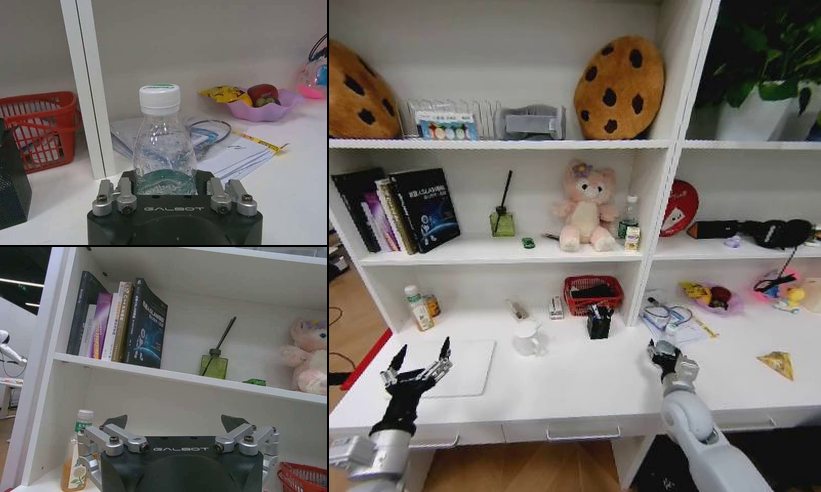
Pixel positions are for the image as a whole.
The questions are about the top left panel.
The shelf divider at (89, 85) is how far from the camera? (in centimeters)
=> 30.2 cm.
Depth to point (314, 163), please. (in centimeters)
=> 37.6 cm.
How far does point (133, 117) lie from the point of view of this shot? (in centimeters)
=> 58.5 cm.
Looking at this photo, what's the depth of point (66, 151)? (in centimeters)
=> 38.7 cm.
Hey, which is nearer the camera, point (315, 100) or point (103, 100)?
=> Point (103, 100).
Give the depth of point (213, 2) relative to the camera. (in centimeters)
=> 57.7 cm.
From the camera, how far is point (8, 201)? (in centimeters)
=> 25.3 cm.
